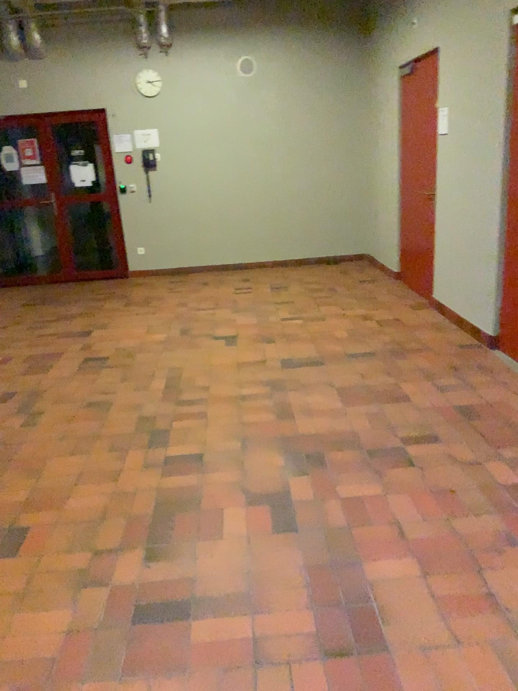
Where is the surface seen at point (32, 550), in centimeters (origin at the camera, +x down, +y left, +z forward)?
(85, 90, 230)

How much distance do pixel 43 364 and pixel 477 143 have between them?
3.60 m

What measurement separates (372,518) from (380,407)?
1.07m

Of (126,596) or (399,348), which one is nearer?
(126,596)

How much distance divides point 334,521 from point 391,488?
1.14ft

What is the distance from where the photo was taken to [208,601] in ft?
6.45

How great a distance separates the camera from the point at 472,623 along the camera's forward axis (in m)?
1.80

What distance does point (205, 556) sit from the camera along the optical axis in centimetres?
220

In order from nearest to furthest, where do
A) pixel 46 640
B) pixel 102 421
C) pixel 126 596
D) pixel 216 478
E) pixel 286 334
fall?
pixel 46 640, pixel 126 596, pixel 216 478, pixel 102 421, pixel 286 334

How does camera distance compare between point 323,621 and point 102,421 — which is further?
point 102,421

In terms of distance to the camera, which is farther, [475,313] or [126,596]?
[475,313]

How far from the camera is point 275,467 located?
9.14 ft

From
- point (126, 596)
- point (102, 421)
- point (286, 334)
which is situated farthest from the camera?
point (286, 334)

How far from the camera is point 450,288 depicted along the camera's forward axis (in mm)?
4785

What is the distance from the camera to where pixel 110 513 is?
2.50 meters

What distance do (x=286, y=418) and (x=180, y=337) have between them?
5.99 ft

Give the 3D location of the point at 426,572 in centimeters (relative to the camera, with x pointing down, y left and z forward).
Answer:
(83, -59, 203)

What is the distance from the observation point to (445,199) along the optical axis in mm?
4824

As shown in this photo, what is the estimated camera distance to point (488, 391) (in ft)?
11.4

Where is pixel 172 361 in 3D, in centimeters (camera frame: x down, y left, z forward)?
(18, 64, 430)

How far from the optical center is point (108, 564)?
86.0 inches

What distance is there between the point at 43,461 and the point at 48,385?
3.61 feet

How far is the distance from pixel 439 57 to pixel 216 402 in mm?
3445
